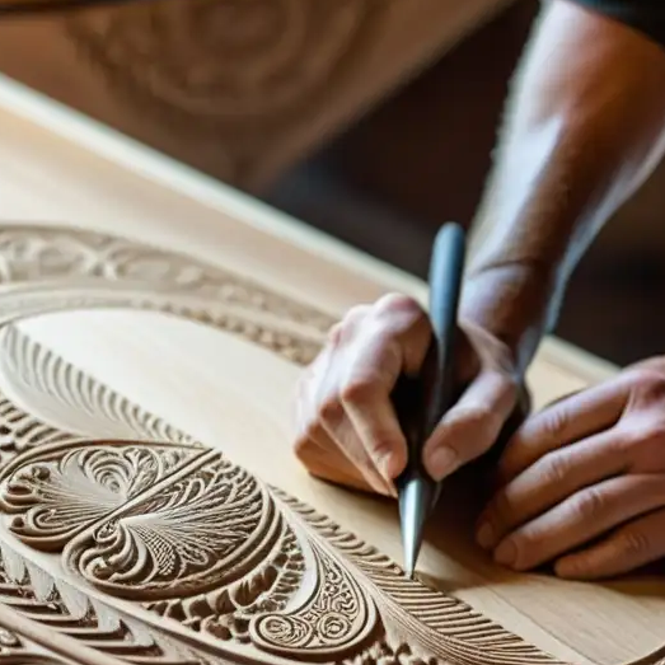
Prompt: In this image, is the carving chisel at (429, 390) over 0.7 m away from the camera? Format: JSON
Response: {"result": true}

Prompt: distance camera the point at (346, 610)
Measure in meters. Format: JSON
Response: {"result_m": 1.23}

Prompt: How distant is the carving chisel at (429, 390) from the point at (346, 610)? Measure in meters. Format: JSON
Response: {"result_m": 0.15}

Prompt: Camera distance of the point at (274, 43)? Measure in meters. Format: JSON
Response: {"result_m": 2.04}

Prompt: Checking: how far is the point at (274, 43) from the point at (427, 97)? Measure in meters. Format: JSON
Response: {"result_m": 0.60}

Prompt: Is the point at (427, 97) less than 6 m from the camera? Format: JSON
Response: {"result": true}

